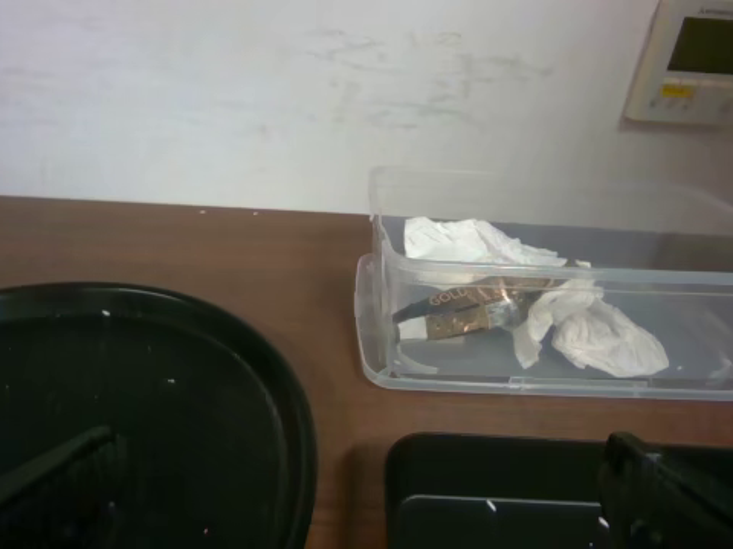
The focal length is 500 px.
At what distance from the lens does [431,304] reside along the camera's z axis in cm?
32.9

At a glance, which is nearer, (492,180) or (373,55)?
(373,55)

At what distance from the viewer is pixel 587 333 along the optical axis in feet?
1.143

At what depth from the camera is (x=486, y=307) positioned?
1.086ft

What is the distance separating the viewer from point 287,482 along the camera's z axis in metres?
0.277

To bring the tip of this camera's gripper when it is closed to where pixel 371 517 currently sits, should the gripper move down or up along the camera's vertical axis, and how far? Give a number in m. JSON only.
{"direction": "down", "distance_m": 0.097}

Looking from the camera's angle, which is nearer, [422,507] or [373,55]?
[422,507]

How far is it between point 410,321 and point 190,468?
0.573 ft

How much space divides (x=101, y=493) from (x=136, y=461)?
22.4 centimetres

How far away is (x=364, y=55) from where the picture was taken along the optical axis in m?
0.533

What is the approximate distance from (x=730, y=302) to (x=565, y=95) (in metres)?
0.319

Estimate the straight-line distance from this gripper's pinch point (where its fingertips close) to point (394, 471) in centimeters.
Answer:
17.8

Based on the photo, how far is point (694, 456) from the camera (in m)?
0.281

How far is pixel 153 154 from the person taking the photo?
0.583 m

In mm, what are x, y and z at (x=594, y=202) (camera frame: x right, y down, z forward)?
(287, -91, 625)

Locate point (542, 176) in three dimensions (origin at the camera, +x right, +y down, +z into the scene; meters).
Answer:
(0.216, -0.121, 0.608)

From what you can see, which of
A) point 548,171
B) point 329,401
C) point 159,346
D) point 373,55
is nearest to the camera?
point 329,401

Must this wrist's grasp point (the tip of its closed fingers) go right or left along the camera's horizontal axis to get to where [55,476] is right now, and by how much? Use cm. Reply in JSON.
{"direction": "left", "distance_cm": 4.5}

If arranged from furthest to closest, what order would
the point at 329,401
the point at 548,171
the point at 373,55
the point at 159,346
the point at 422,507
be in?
the point at 548,171, the point at 373,55, the point at 159,346, the point at 329,401, the point at 422,507

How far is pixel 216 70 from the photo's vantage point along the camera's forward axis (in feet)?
1.763

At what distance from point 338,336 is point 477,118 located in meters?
0.321

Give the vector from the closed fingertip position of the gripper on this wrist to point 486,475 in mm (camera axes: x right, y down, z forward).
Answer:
(67, 75, 176)

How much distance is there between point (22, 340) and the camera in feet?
1.189

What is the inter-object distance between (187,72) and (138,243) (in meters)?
0.195

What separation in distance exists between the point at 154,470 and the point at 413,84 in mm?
455

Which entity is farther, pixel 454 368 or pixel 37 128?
pixel 37 128

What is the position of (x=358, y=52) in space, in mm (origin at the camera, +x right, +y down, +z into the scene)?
(-9, -240, 532)
